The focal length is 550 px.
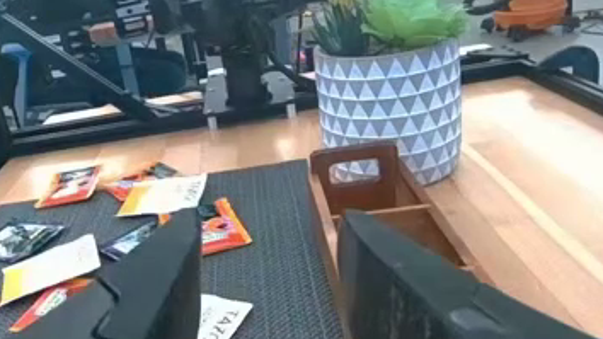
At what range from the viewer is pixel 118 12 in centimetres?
58.5

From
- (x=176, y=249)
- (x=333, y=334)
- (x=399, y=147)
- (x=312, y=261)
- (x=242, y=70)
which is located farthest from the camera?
(x=242, y=70)

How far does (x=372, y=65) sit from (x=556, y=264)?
19.9cm

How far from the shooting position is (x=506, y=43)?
348.8cm

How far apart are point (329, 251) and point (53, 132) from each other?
54.2 centimetres

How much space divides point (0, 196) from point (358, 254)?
62.5 centimetres

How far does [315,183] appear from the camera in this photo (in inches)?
17.11

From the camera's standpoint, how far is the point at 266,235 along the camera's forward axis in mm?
467

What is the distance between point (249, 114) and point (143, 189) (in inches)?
8.64

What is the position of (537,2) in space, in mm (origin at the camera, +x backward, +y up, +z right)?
(-3530, 1008, 1400)

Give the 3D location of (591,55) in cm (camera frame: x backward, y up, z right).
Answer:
(-73.7, 14.2, 35.5)

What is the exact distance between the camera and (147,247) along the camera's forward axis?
85 millimetres

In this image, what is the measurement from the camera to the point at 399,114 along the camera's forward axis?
1.582ft

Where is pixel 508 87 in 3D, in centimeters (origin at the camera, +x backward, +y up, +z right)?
(-76.3, 10.7, 26.5)

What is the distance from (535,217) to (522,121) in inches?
8.65

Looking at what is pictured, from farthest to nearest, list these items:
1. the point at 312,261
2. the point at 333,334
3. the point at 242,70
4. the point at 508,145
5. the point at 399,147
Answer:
the point at 242,70, the point at 508,145, the point at 399,147, the point at 312,261, the point at 333,334

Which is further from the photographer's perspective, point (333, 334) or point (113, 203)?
point (113, 203)

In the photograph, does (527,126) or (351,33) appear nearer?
(351,33)

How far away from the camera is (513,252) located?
1.349 feet

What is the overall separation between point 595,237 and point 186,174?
1.257 feet

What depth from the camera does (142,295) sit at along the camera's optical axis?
2.73 inches

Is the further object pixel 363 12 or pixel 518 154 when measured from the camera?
pixel 518 154

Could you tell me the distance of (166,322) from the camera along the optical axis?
0.222 ft
